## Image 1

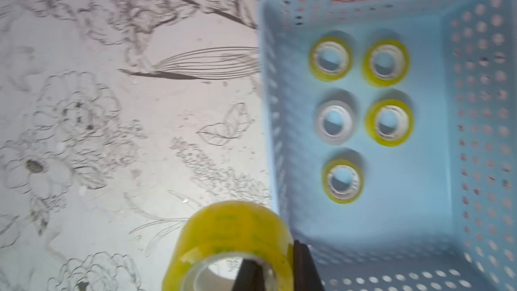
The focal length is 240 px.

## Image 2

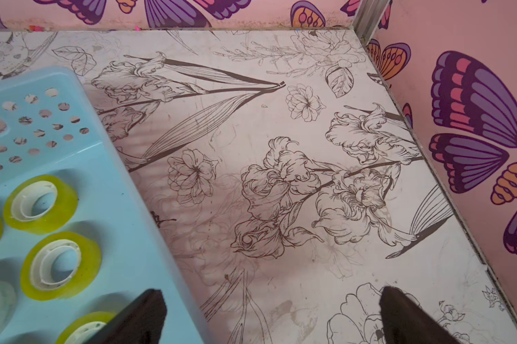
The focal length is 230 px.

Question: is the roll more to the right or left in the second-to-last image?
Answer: Right.

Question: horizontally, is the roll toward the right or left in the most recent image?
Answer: Left.

